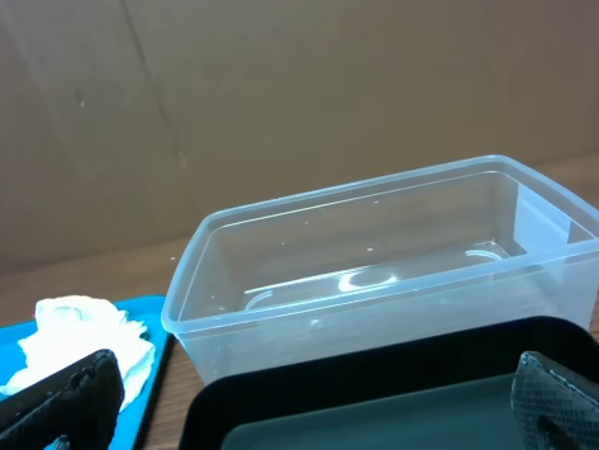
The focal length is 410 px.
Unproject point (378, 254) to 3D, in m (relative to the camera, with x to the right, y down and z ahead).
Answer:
(0.090, 0.033, 0.466)

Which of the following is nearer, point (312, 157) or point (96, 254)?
point (312, 157)

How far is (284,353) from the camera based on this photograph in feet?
1.007

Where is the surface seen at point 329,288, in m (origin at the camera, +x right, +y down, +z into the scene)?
(0.034, 0.069, 0.447)

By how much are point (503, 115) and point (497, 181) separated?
22.8cm

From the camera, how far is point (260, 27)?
20.56 inches

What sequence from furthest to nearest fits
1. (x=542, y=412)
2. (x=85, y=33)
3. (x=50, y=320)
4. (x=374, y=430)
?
(x=85, y=33)
(x=50, y=320)
(x=374, y=430)
(x=542, y=412)

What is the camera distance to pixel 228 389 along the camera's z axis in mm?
280

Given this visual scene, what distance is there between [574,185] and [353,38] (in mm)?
347

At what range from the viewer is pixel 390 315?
11.51 inches

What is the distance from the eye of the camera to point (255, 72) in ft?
1.793

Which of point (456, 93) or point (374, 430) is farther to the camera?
point (456, 93)

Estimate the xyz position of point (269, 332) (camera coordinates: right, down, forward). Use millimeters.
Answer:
(-21, 77, 295)

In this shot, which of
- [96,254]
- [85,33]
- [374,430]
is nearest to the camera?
[374,430]

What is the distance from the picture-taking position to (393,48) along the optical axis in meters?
0.536

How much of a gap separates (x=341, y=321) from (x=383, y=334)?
3.6 cm

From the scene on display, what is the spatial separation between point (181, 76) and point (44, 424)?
21.28 inches

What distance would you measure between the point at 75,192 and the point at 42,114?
115mm

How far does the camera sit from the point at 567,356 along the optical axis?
26.1 cm

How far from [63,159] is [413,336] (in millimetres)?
541

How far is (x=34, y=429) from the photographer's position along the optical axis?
0.069m

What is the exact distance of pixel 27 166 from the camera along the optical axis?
1.966 ft

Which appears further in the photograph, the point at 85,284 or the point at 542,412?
the point at 85,284
